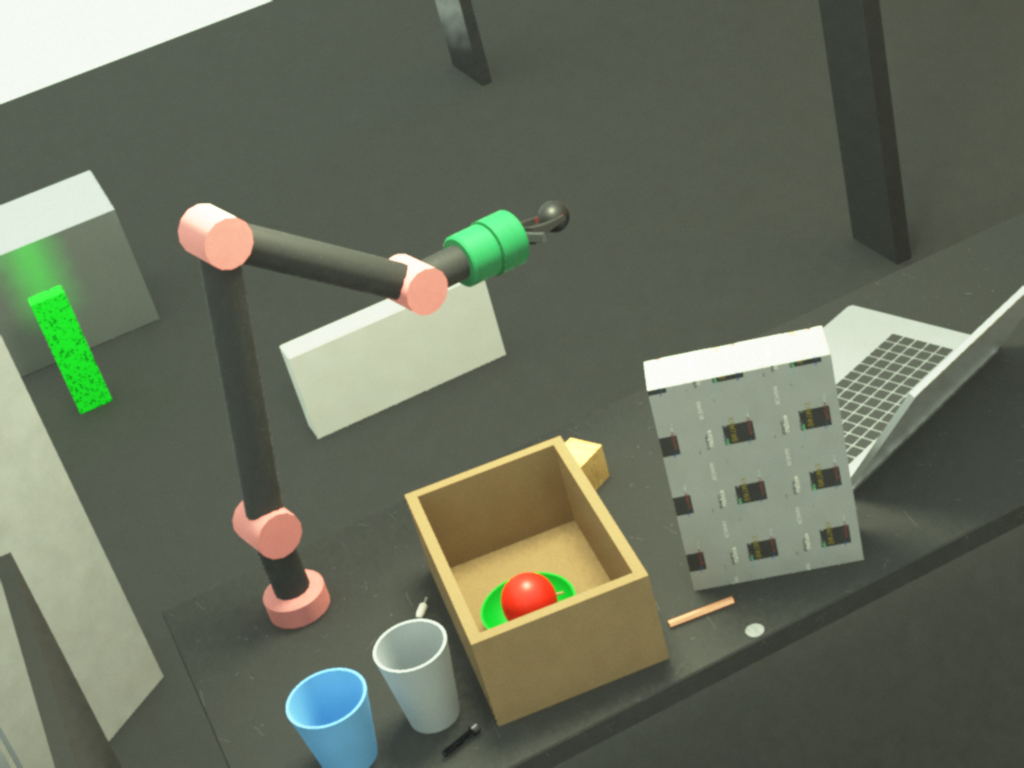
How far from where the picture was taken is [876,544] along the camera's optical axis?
1.88 metres

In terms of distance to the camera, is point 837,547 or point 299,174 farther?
point 299,174

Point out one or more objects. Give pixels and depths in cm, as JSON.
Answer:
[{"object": "cup", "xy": [329, 706], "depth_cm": 180.5}, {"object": "ball", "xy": [553, 213], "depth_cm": 206.3}]

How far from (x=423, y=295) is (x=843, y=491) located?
532mm

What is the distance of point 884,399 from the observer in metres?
2.09

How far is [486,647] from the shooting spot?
68.09 inches

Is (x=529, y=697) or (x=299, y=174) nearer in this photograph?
(x=529, y=697)

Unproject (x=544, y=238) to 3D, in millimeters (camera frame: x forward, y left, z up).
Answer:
(1995, -39, 175)

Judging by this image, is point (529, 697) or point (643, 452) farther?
point (643, 452)

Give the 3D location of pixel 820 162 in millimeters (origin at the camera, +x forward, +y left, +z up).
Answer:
(4024, -748, 537)

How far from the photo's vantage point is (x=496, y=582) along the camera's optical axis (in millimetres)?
1984

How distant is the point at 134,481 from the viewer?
3.56 metres

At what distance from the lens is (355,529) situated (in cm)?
214.7

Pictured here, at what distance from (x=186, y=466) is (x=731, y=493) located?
198.4 centimetres

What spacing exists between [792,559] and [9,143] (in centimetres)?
424.3

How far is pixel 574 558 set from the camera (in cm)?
198.7

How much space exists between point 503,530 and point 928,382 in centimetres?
54.4

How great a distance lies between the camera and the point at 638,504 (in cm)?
204.9
